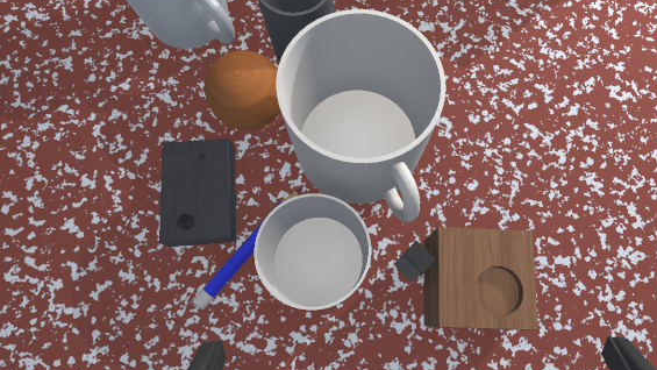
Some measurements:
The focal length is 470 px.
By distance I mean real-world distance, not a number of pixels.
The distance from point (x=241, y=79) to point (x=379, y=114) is 0.110 m.
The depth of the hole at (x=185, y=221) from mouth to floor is 0.017 m.
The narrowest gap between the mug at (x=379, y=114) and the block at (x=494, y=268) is 0.014 m.
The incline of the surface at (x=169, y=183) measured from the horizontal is 0 degrees.
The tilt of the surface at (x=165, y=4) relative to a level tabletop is 89 degrees.
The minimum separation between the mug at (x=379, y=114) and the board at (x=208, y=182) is 0.046 m.
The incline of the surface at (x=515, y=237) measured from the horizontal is 0 degrees.
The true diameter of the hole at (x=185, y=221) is 0.012 m.
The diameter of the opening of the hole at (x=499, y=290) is 0.030 m.
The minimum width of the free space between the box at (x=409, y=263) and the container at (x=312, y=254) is 0.019 m.
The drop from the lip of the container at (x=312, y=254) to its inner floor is 0.055 m.
